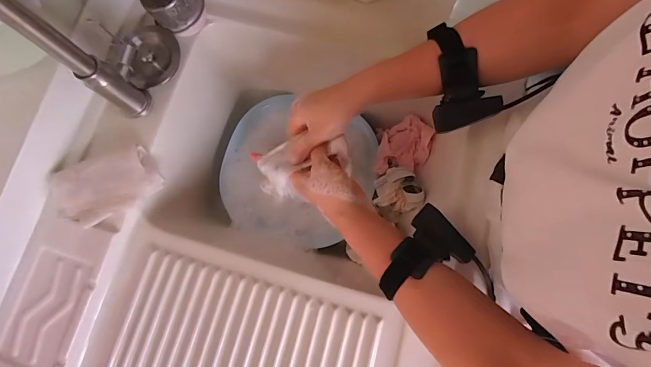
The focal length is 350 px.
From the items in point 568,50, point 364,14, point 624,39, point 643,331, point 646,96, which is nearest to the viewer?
point 643,331

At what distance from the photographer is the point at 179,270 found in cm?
42.9

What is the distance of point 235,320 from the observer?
41.8 centimetres

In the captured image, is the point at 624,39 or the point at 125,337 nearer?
the point at 624,39

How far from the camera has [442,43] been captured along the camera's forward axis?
14.50 inches

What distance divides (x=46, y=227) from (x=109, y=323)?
0.460ft

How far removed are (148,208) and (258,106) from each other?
232 millimetres

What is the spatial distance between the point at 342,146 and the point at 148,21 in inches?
12.31

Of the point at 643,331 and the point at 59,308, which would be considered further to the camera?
the point at 59,308

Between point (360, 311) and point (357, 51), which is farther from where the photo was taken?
point (357, 51)

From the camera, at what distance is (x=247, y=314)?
1.370 ft

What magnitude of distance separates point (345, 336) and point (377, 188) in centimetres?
21.9

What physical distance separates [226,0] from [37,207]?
35.7cm

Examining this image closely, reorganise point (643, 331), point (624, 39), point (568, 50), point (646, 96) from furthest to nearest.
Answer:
point (568, 50), point (624, 39), point (646, 96), point (643, 331)

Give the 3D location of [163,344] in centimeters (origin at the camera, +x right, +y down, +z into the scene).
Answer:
(-19.2, 19.1, 41.8)

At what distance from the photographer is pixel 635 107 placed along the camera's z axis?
0.187m

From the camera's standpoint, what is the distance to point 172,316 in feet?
1.390

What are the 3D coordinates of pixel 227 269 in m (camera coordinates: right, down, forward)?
(-0.118, 0.105, 0.428)

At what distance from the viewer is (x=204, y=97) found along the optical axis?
55.5 centimetres

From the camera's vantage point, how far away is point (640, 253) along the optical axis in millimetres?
163

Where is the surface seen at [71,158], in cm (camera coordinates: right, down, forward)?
(-31.8, -3.2, 44.2)

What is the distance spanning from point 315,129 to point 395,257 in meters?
0.176

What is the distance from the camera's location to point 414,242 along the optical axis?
364 mm
